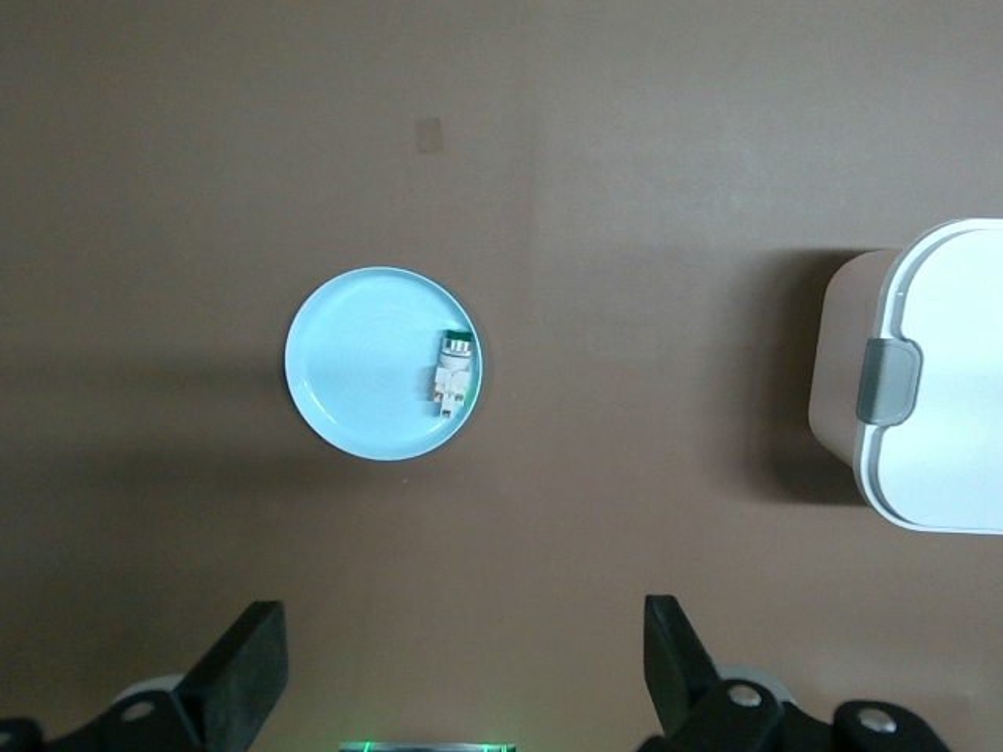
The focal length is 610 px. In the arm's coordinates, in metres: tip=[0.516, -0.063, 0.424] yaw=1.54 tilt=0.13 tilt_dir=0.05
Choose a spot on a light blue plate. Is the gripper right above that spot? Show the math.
Light blue plate: pixel (364, 340)
Going straight down, the gripper lands at: (491, 352)
Gap right in the image ≈ -0.120 m
Gap up in the image ≈ 0.014 m
Image right, in the arm's axes = (cos(yaw), sin(yaw)) = (cos(1.54), sin(1.54)) = (0.031, 1.000)
Image up, in the arm's axes = (-sin(yaw), cos(yaw)) = (-1.000, 0.031)
Move = gap right * image right + gap up * image up = -0.120 * (0.031, 1.000) + 0.014 * (-1.000, 0.031) = (-0.018, -0.120) m
Target = tip + move = (0.516, -0.063) + (-0.018, -0.120) = (0.498, -0.183) m
Length of the move = sqrt((-0.018)^2 + (-0.120)^2) = 0.121 m
Lined up (within 0.02 m)? 0.121 >= 0.02, so no
